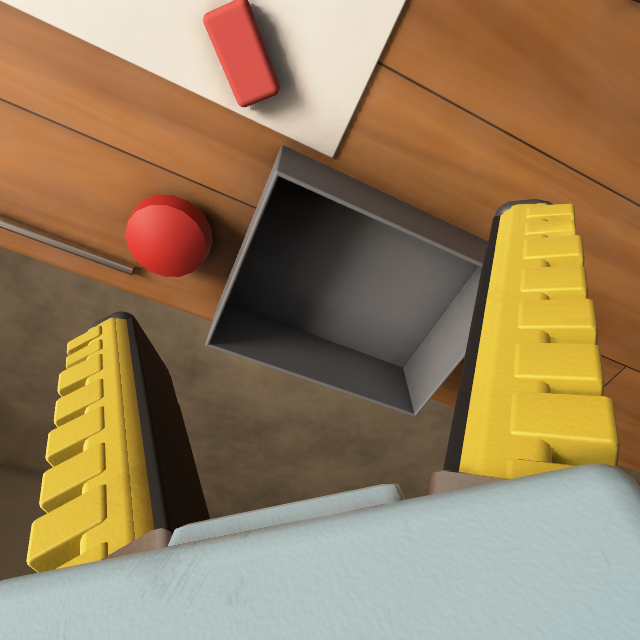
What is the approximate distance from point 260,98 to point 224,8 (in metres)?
0.048

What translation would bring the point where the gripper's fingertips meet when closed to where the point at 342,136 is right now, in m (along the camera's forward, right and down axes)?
(0.165, 0.017, -0.117)

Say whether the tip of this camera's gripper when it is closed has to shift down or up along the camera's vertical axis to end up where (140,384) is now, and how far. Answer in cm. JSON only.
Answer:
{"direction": "down", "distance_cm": 2.1}

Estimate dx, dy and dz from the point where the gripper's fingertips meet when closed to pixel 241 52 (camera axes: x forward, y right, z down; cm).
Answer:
(12.5, -4.4, -14.9)

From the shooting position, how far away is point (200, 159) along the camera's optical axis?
316mm

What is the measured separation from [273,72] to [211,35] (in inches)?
1.54

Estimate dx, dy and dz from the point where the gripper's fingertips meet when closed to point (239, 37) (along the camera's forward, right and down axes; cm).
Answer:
(12.1, -4.5, -15.5)

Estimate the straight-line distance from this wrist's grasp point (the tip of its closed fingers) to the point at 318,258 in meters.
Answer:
0.221

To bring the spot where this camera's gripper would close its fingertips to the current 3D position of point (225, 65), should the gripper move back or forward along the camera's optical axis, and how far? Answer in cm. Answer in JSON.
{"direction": "forward", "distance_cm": 12.9}

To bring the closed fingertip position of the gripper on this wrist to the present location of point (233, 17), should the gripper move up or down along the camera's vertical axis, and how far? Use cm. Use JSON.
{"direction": "up", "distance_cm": 16.3}

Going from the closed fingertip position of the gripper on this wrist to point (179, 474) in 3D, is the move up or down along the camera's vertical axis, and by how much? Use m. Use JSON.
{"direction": "down", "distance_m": 0.038}

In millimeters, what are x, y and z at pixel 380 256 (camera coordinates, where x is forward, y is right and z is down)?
(357, 47, -50)

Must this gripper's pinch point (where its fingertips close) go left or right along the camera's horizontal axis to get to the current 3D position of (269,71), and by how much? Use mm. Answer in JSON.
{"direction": "left", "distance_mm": 29}

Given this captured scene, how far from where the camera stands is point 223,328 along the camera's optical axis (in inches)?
13.90

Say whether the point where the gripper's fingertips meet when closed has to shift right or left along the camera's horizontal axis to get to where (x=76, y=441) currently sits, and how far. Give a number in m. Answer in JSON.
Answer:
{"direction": "left", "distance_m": 0.048}

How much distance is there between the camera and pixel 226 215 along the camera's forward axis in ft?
1.112

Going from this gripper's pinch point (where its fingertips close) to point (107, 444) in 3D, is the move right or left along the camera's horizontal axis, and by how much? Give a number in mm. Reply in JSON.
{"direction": "left", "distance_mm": 40}

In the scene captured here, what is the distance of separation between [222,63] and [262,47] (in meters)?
0.025

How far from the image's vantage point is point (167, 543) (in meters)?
0.066

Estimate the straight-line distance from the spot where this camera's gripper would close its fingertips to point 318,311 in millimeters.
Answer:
245
